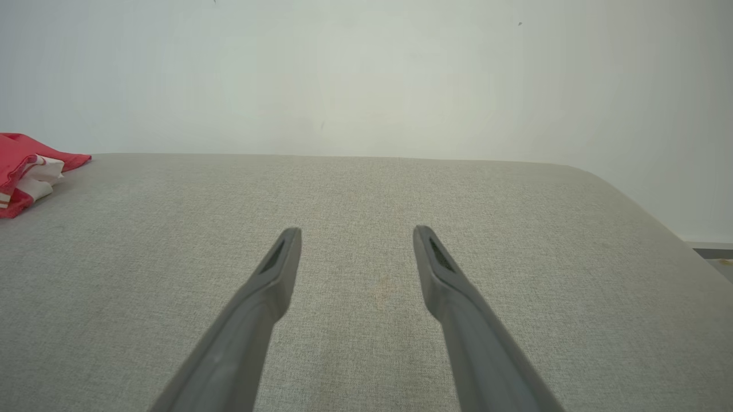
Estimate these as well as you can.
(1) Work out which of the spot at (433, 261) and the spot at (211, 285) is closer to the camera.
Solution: The spot at (433, 261).
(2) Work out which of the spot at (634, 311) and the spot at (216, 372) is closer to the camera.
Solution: The spot at (216, 372).
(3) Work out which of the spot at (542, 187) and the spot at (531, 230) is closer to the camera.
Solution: The spot at (531, 230).
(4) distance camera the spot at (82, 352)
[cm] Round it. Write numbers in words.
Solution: Twenty centimetres.
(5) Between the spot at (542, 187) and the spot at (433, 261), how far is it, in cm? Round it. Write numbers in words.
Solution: Thirty-seven centimetres.
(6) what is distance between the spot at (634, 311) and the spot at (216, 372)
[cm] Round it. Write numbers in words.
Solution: Thirty centimetres.
